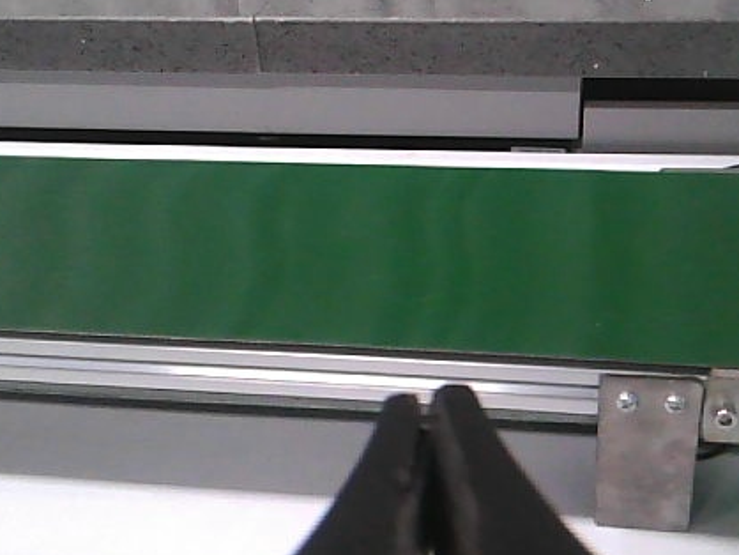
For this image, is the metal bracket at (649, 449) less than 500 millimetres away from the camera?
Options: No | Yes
Yes
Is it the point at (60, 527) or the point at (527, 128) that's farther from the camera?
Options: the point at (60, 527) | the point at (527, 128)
the point at (527, 128)
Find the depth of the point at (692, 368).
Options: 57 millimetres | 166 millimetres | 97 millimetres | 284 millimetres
284 millimetres
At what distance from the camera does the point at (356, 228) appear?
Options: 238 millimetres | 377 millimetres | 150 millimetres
377 millimetres
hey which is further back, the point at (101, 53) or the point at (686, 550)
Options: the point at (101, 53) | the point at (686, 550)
the point at (101, 53)
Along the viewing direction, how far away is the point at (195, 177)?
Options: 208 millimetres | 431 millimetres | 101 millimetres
431 millimetres
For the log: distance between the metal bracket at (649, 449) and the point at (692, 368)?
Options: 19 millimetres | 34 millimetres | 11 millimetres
34 millimetres
